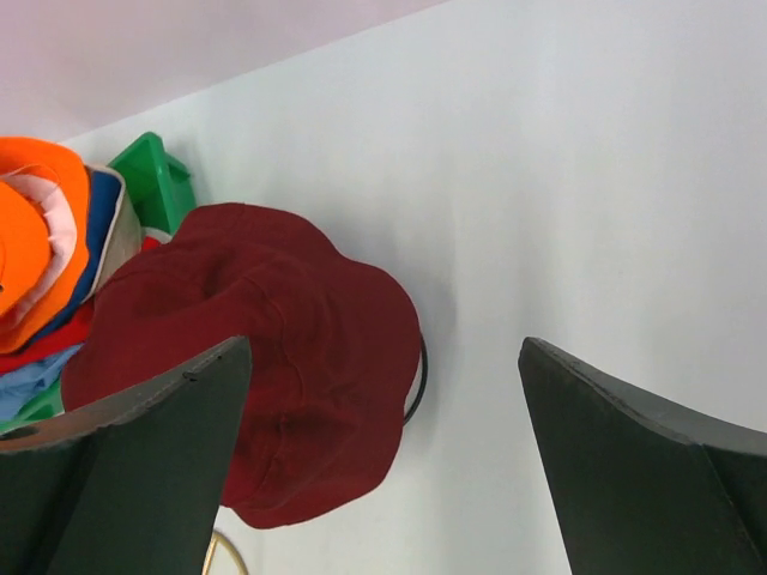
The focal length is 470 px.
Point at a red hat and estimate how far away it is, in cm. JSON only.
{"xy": [328, 322], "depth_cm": 26.6}
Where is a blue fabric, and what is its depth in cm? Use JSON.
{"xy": [30, 380], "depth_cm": 48.8}
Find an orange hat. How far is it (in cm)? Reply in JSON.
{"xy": [32, 156], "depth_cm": 57.7}
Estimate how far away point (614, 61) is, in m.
0.409
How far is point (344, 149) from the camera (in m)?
0.515
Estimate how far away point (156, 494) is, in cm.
8.9
